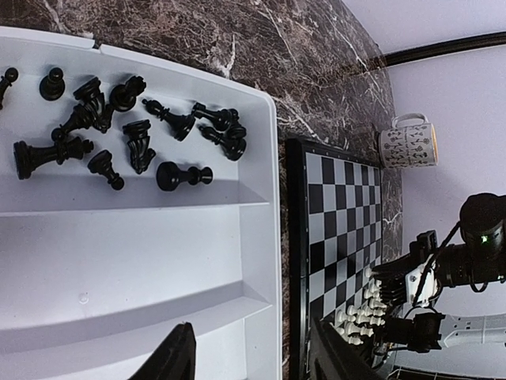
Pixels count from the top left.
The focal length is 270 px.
the white pawn at (341, 317) horizontal offset from tool tip:
Right: 12.2 centimetres
fingertip distance (the board at (334, 186)):
25.7 centimetres
the white pawn at (341, 317) offset from the jaw tips along pointing direction:
15.9 centimetres
remaining stroke from the jaw tips to the white tray at (104, 267):
4.8 centimetres
lateral correction for the white tray at (104, 267):
Left
